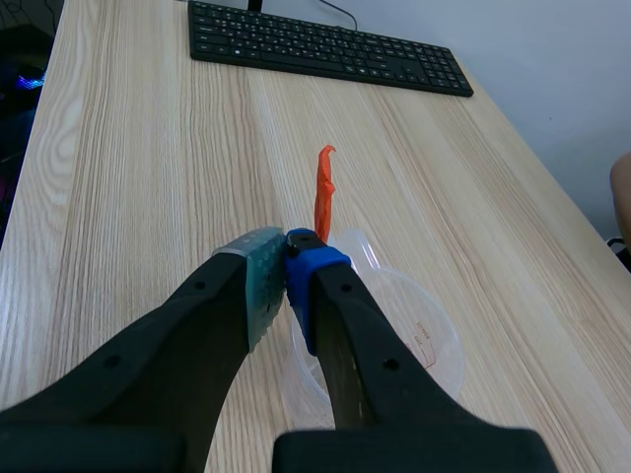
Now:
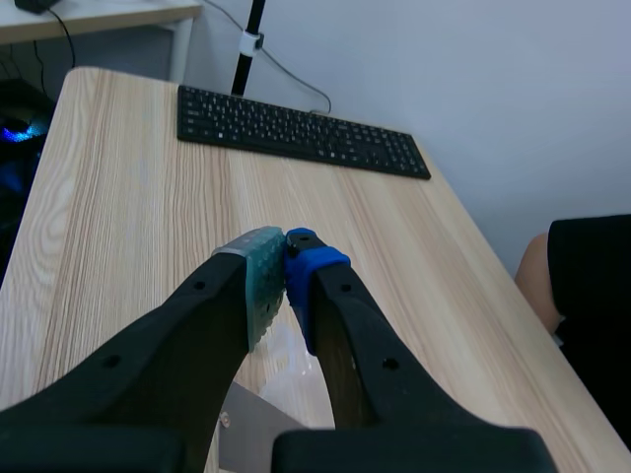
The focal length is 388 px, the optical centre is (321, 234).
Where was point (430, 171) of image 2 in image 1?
[472, 87]
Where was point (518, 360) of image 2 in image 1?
[582, 282]
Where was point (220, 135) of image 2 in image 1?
[237, 52]
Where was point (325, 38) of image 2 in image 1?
out of view
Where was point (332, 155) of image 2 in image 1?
[362, 71]
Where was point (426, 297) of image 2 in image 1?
[475, 216]
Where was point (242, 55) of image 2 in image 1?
out of view
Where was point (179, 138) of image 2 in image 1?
[193, 57]
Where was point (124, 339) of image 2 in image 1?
on the gripper
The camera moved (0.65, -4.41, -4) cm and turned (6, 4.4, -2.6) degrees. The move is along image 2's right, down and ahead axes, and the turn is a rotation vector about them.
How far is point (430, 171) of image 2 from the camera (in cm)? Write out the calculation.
Match in image 1: (472, 87)
Lens distortion: small
Without the rotation = (472, 87) rotated by (-6, -4.4, 2.6) degrees = (440, 141)
Parallax in y = 141 - 171 = -30 px
Pixels from centre = 141 - 234 = -93 px
Depth = (focal length × move down - pixels from centre × move ahead) / parallax = (388 × (-4.41) - (-93) × (-4)) / (-30) = (-1711.08 - 372) / (-30) = -2083.08 / (-30) = 69.4 cm
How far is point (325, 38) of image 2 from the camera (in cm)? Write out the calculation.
Match in image 1: out of view, so can't triangulate
Estimated depth ≈ 73.9 cm
